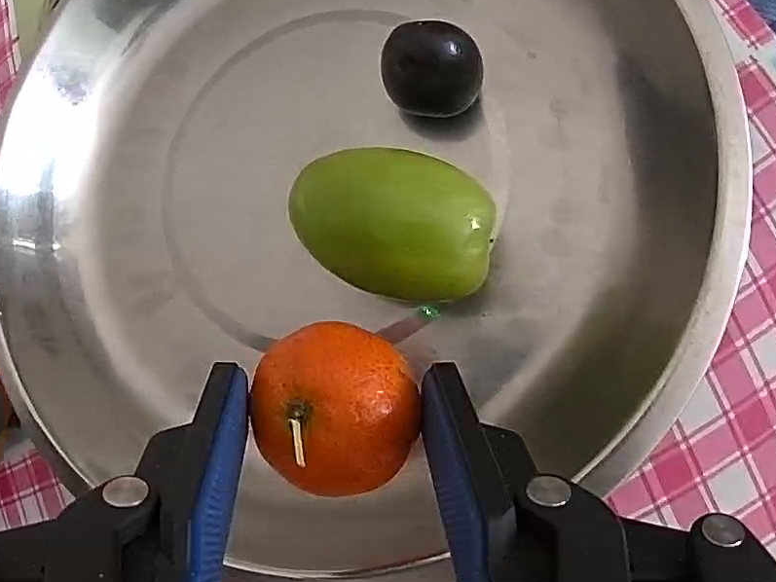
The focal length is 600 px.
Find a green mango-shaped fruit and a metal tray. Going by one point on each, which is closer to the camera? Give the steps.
Green mango-shaped fruit: pixel (398, 223), depth ≈ 13.3 cm
Metal tray: pixel (209, 56), depth ≈ 20.3 cm
Comparison: 13.3 < 20.3
Closer to the camera: green mango-shaped fruit
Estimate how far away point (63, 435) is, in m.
0.15
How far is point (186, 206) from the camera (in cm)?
19.2
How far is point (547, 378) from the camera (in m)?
0.14
